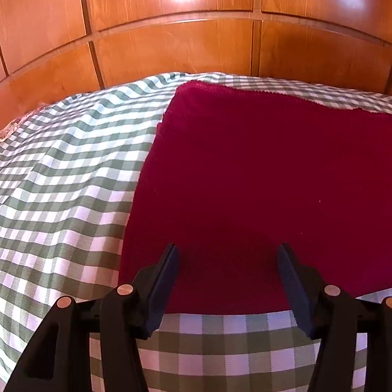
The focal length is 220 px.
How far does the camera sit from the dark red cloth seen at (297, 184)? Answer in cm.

The depth is 14.4 centimeters.

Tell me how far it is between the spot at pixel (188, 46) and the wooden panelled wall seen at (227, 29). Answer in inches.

Estimated: 3.9 inches.

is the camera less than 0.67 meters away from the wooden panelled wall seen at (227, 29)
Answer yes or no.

Yes.

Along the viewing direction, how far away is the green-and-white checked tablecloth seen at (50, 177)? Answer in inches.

It's 10.0 inches away.

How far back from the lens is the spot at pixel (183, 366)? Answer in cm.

Somewhere near 10.5 centimeters.

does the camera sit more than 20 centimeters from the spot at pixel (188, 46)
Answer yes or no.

Yes.

